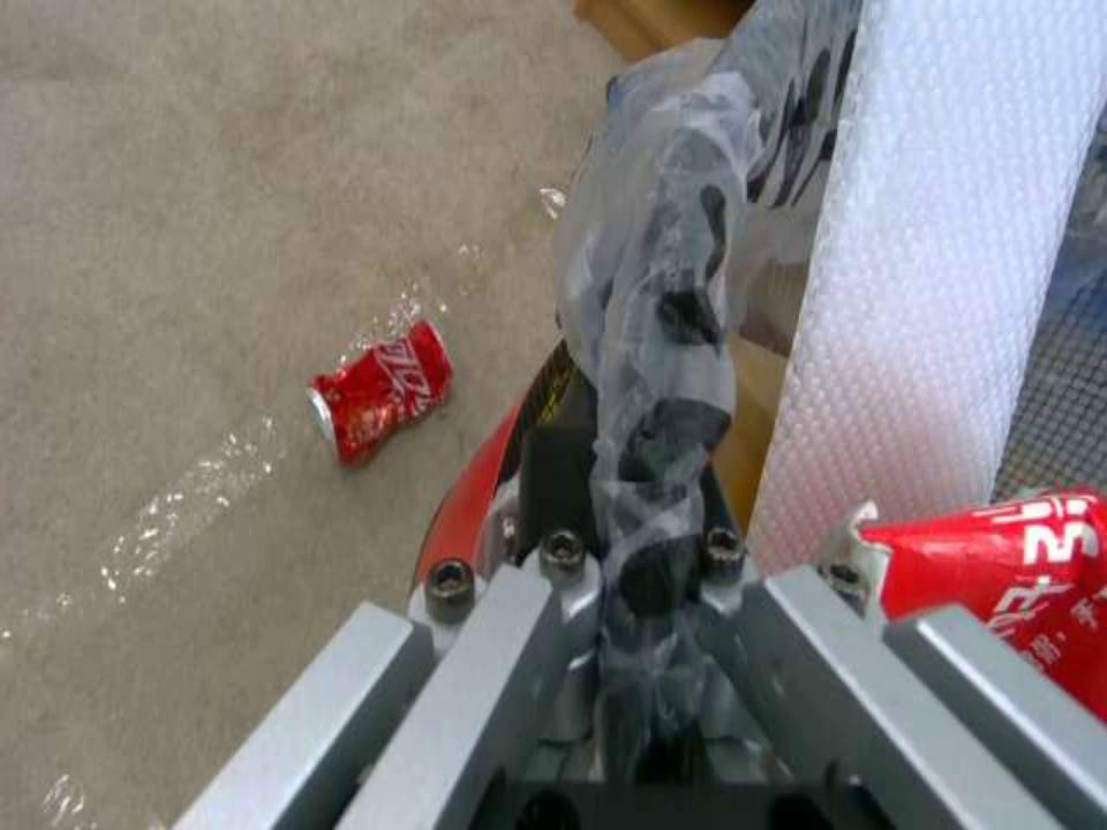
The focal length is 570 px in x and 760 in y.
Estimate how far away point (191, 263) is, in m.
0.545
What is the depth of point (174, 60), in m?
0.626
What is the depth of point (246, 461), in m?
0.491
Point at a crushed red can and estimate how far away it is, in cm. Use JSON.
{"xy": [382, 390], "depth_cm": 51.2}
